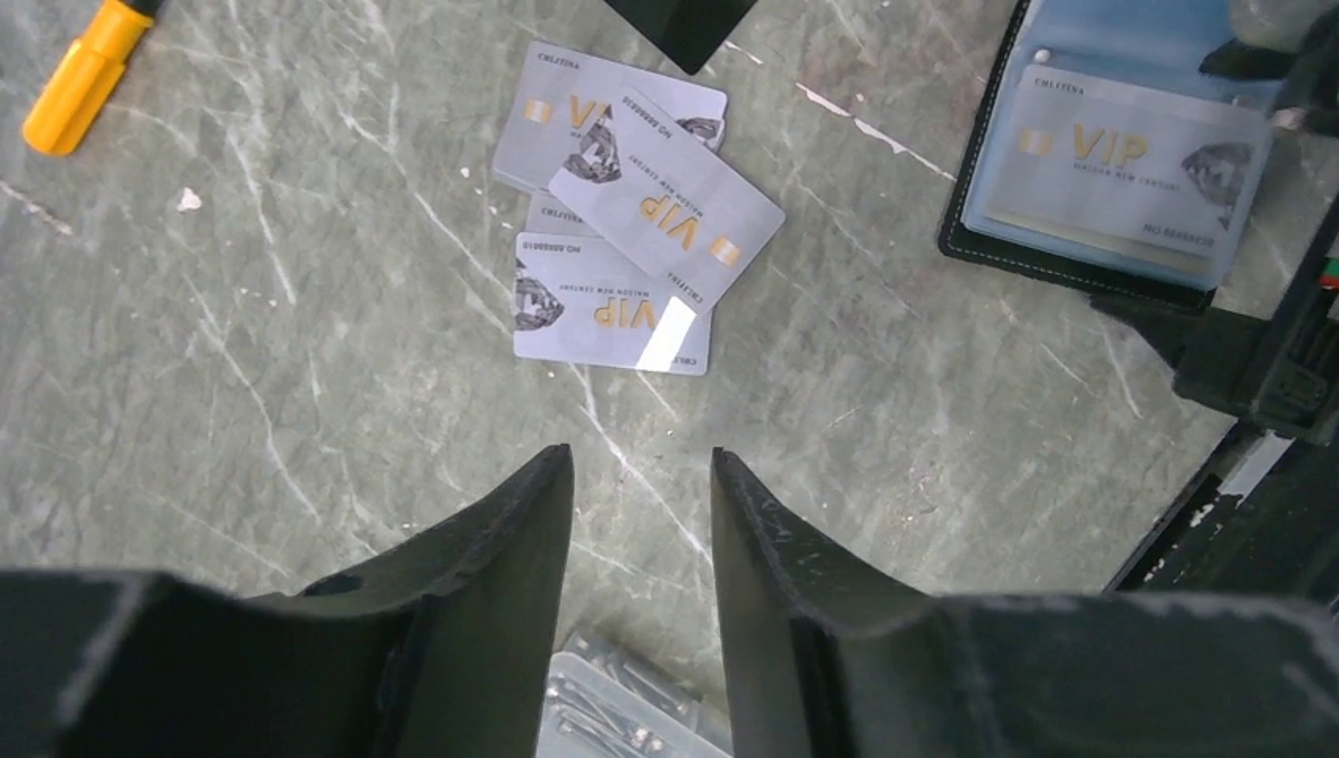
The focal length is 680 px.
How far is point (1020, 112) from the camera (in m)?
0.259
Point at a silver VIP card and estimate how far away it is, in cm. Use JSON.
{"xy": [602, 315], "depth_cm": 29.2}
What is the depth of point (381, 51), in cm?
29.5
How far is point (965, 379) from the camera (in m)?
0.277
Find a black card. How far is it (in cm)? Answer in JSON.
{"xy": [690, 43], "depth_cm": 27.6}
